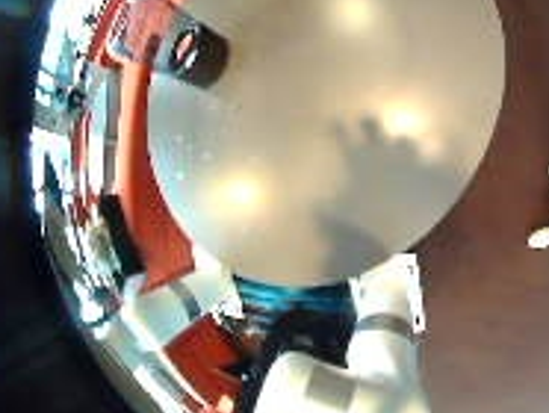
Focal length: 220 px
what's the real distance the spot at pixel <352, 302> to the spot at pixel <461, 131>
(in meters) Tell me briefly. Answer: Around 0.431m, point to point.
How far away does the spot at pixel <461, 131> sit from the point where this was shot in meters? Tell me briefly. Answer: 0.232m or so.
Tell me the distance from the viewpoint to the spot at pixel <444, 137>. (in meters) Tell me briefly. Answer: Estimated at 0.250m.
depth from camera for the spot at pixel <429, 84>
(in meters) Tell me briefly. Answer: Maybe 0.246m.
